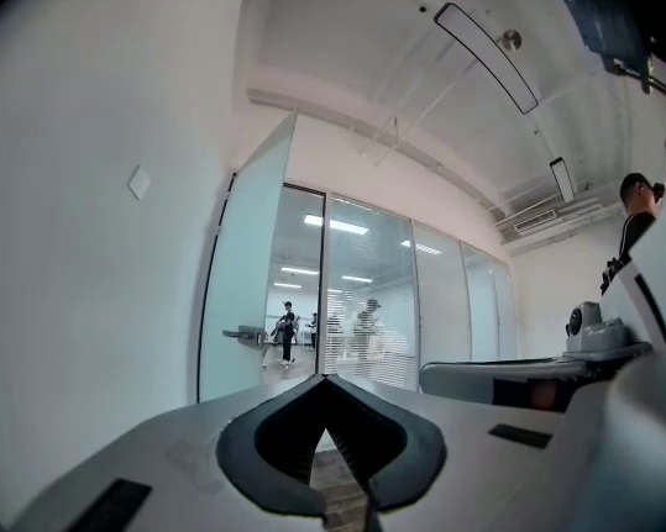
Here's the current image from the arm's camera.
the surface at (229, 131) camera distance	116 cm
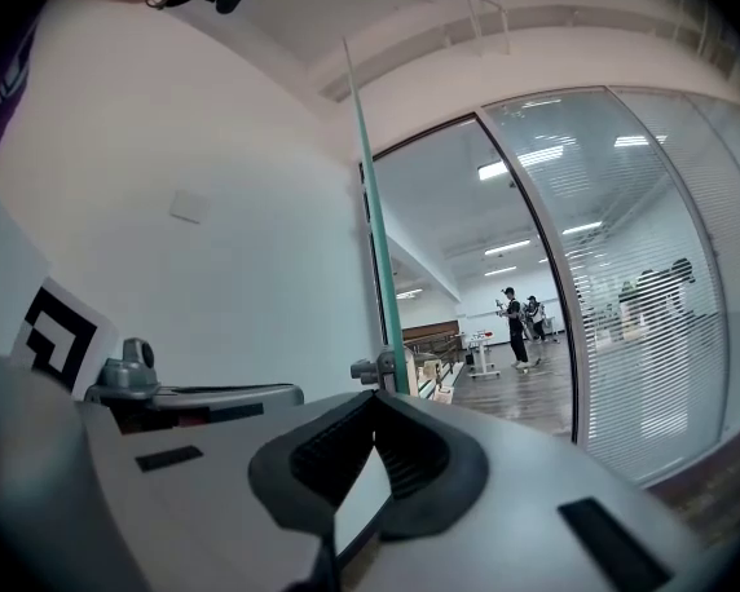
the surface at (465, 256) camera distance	435 cm
